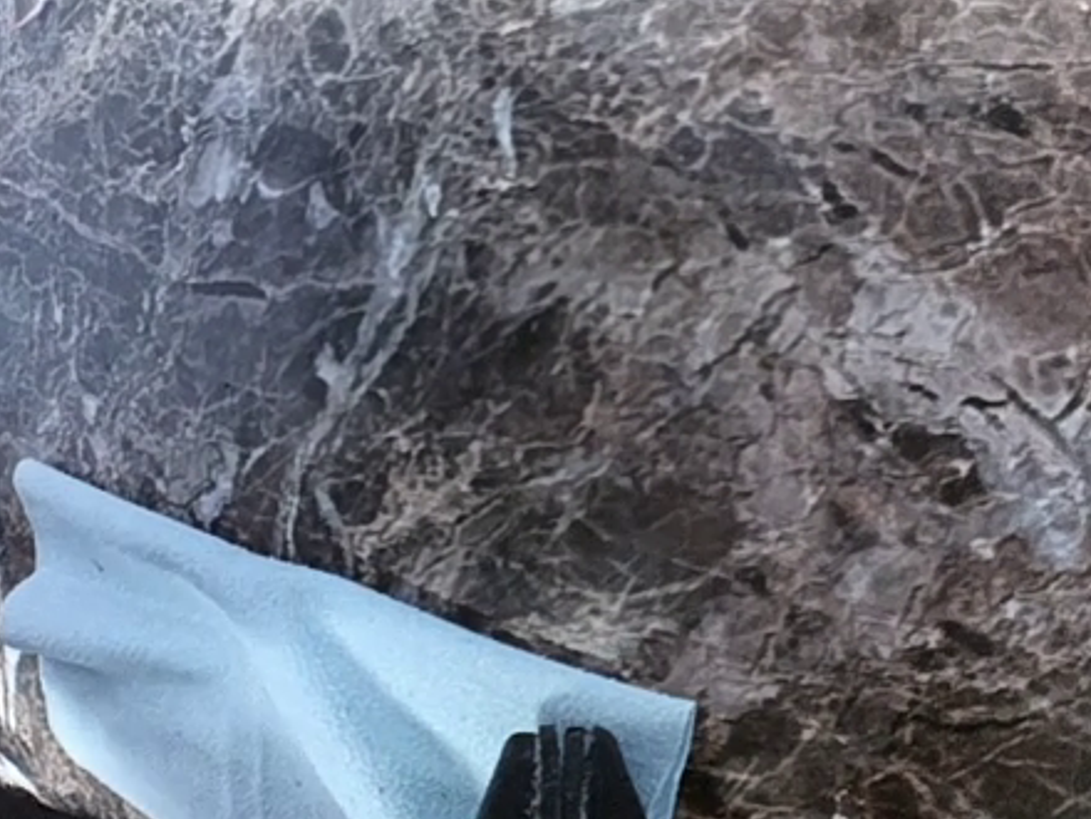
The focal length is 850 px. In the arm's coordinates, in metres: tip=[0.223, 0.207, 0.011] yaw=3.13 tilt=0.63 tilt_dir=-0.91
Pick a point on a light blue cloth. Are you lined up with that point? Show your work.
Light blue cloth: pixel (308, 728)
Spot straight below the gripper: (576, 751)
Error right in the image: about -0.042 m
Error up in the image: about -0.005 m (as if seen from straight overhead; perspective puts the point's pixel above the landing spot)
Image right, in the arm's axes = (cos(yaw), sin(yaw)) = (cos(3.13), sin(3.13)) = (-1.000, 0.012)
Image up, in the arm's axes = (-sin(yaw), cos(yaw)) = (-0.012, -1.000)
Move = error right * image right + error up * image up = -0.042 * (-1.000, 0.012) + (-0.005) * (-0.012, -1.000) = (0.042, 0.004) m
New position = tip + move = (0.223, 0.207) + (0.042, 0.004) = (0.265, 0.211) m
Distance to move = sqrt(0.042^2 + 0.004^2) = 0.042 m
Lined up (within 0.02 m)? 0.042 >= 0.02, so no
